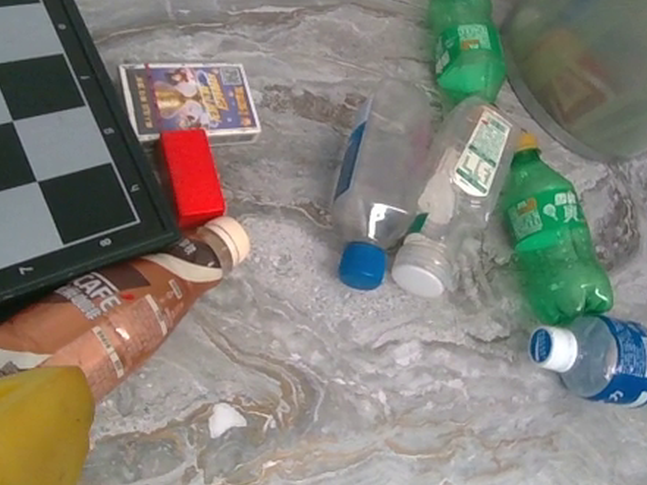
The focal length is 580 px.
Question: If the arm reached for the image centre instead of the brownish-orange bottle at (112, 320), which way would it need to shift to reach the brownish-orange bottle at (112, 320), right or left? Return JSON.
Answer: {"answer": "left"}

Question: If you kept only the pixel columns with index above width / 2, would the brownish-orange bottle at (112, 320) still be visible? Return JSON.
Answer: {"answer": "no"}

